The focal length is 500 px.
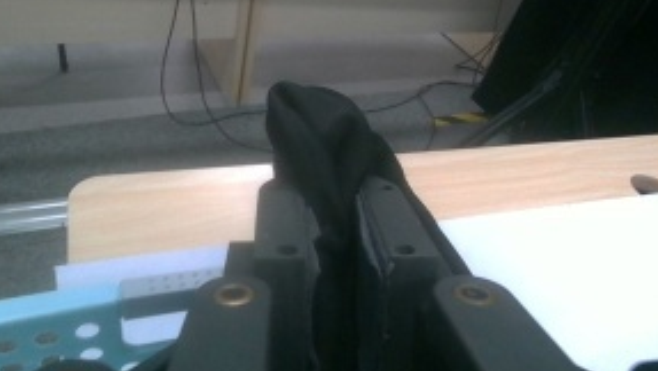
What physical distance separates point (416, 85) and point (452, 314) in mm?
1958

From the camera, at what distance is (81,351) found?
0.635ft

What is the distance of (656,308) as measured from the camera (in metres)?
0.377

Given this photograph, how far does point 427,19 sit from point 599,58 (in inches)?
20.19

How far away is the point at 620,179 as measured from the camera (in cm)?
53.4

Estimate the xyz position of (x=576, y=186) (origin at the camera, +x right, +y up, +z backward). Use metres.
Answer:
(0.239, -0.001, -0.508)

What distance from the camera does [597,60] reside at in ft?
4.763

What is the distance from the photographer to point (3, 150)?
3.987 ft

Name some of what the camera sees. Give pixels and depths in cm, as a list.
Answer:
- cloth (319, 154): 9.9 cm

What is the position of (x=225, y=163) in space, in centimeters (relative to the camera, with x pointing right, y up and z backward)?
(-29.3, 6.1, -138.4)

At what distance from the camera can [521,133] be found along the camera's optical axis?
1666 millimetres

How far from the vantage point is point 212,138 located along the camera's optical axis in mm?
1450

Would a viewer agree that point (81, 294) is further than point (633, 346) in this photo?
No

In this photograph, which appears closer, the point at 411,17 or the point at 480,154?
the point at 480,154

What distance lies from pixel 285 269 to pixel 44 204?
1.229 m

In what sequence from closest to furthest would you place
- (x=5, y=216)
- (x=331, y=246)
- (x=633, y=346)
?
(x=331, y=246)
(x=633, y=346)
(x=5, y=216)

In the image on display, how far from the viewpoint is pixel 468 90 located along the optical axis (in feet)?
6.646

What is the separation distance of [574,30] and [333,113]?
1.564 metres
